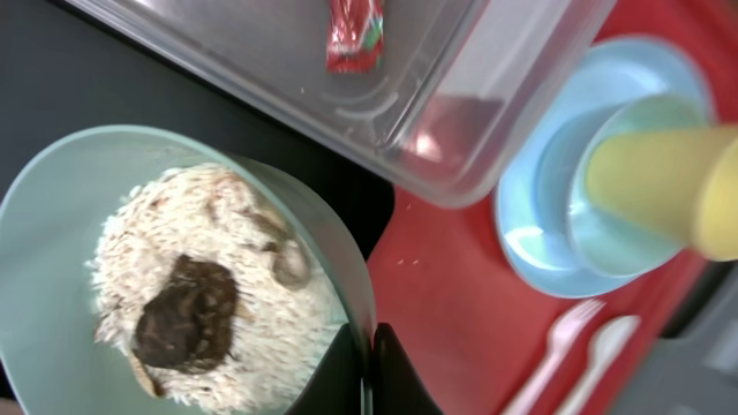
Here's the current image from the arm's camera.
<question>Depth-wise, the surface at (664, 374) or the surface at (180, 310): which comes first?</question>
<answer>the surface at (180, 310)</answer>
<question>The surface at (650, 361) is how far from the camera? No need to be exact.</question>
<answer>0.33 meters</answer>
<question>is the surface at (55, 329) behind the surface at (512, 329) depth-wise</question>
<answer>no</answer>
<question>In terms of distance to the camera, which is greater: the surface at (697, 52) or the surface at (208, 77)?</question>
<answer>the surface at (697, 52)</answer>
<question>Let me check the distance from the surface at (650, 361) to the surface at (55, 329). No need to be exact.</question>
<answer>0.43 meters</answer>
